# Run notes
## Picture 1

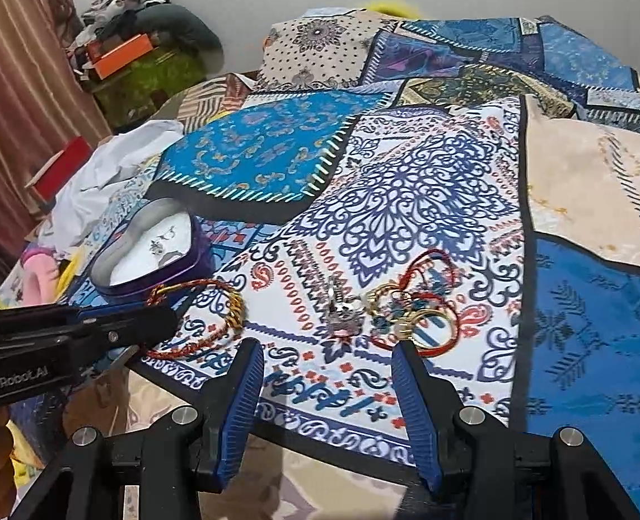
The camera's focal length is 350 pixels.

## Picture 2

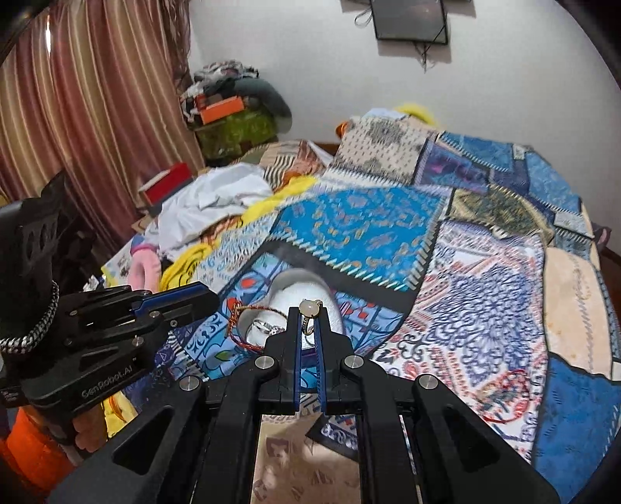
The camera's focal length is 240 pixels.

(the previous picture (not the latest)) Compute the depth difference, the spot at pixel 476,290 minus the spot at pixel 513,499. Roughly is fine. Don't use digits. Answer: ten centimetres
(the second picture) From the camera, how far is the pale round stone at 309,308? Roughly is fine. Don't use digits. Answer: twelve centimetres
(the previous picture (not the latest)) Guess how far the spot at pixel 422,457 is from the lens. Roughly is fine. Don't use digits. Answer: seven centimetres
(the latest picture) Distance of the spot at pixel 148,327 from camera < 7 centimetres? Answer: no
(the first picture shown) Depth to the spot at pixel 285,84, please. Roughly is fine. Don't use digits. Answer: fifty-eight centimetres
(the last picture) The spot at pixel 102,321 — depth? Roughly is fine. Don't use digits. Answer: twelve centimetres
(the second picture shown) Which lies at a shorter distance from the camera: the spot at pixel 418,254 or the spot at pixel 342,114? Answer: the spot at pixel 418,254
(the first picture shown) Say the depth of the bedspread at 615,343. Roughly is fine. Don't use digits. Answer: eleven centimetres
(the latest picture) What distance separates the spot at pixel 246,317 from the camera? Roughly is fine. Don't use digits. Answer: twenty-two centimetres
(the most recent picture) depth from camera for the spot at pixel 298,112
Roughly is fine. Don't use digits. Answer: one hundred fifty centimetres
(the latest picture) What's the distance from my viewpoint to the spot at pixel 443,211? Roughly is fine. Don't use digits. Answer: thirty-five centimetres
